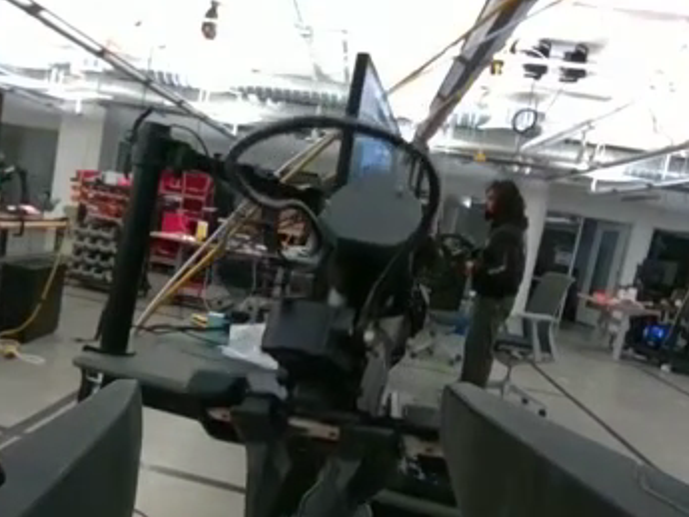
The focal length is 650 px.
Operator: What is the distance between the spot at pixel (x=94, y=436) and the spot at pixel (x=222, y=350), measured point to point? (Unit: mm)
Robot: Close to 1131 millimeters.
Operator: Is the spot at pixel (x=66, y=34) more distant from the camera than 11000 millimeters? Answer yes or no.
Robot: no
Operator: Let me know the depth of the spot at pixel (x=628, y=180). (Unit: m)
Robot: It's 5.696 meters away.
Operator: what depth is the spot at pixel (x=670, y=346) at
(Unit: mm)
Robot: 6060 millimeters from the camera.
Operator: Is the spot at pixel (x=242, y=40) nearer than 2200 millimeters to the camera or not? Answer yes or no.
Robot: no
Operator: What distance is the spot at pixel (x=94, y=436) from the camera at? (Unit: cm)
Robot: It's roughly 7.6 centimeters from the lens.
